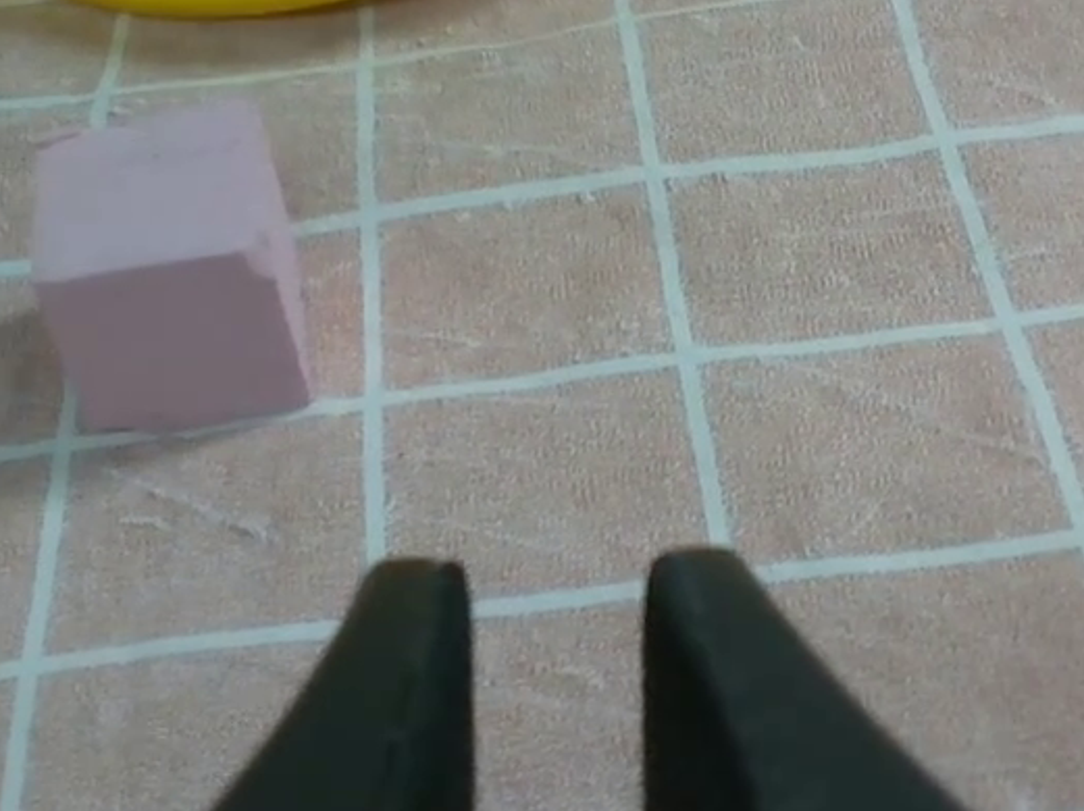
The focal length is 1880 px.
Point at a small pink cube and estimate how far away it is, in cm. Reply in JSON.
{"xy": [167, 265], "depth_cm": 26.3}
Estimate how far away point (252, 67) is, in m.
0.346
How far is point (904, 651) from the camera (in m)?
0.240
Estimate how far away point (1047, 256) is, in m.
0.286
